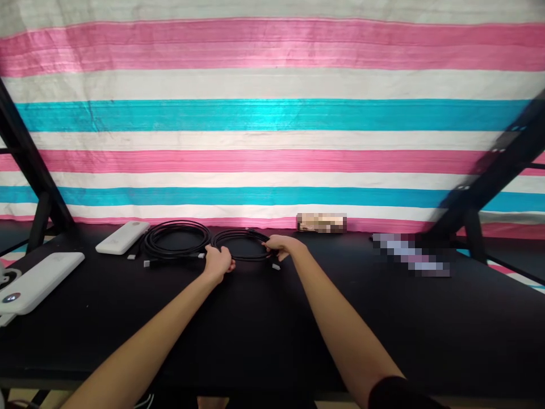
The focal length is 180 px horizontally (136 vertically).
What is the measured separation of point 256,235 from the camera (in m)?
0.516

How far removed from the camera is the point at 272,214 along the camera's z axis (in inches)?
22.35

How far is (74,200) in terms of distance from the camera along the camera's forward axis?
366 millimetres

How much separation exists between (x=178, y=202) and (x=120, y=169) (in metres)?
0.184

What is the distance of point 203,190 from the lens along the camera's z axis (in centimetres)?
45.8

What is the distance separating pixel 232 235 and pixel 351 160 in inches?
15.66

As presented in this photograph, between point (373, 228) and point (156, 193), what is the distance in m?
0.675

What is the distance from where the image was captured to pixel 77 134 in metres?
0.294

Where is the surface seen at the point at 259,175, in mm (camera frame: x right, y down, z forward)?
(-35, -101, 478)

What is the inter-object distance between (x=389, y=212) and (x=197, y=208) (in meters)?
0.574

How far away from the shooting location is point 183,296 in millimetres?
236

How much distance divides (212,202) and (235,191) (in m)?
0.076

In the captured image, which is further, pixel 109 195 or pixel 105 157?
pixel 109 195

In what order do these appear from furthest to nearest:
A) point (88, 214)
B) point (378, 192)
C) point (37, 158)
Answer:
point (378, 192) > point (88, 214) > point (37, 158)

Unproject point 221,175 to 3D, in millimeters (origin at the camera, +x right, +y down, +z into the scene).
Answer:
(-131, -101, 447)

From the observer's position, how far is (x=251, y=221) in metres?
0.556

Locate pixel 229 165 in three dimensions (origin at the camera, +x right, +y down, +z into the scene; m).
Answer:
(-0.106, -0.130, 0.440)

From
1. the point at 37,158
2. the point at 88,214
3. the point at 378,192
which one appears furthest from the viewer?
the point at 378,192

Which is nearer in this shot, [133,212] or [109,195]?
[109,195]

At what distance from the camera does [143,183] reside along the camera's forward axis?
1.283 ft

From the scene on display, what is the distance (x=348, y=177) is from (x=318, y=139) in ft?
0.536

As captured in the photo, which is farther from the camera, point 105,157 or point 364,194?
point 364,194

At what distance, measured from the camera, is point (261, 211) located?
0.551 meters
